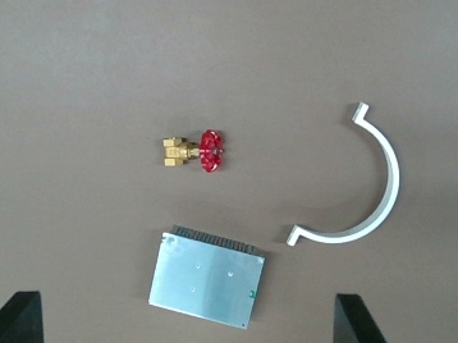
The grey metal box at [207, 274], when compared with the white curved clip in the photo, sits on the left.
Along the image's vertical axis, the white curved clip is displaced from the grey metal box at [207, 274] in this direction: up.
